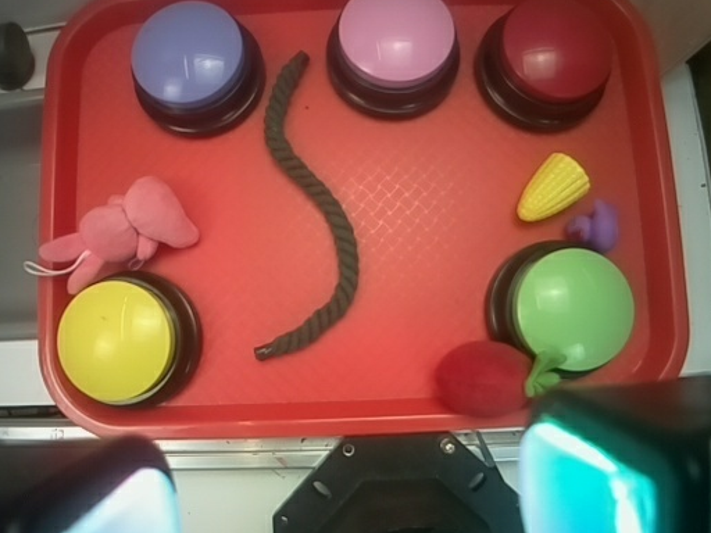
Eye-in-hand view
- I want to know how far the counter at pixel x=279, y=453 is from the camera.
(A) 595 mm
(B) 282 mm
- B
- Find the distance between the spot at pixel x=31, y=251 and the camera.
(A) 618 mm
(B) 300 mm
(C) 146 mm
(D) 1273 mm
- B
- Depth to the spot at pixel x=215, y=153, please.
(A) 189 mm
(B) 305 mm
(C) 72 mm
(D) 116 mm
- B
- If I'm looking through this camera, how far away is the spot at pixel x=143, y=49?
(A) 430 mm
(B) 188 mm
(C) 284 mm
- C
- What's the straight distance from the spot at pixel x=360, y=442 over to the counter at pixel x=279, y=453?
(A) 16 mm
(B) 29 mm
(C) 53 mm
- C
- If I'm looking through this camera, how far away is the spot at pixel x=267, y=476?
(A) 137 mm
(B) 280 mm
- B
